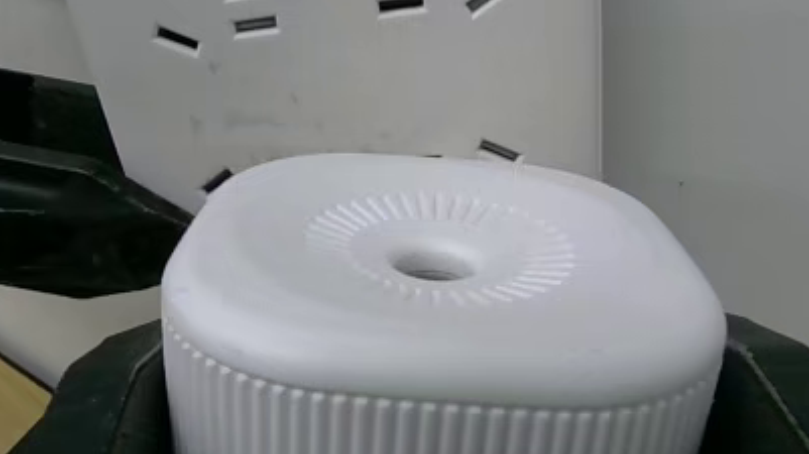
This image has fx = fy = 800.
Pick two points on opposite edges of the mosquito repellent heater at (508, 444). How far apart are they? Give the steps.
True span ≈ 5.0 cm
Opposite edges: (174, 444), (699, 444)
Span in the image = 699 - 174 = 525 px
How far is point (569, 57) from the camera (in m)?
0.120
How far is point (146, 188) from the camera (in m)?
0.138
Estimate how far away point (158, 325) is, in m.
0.089
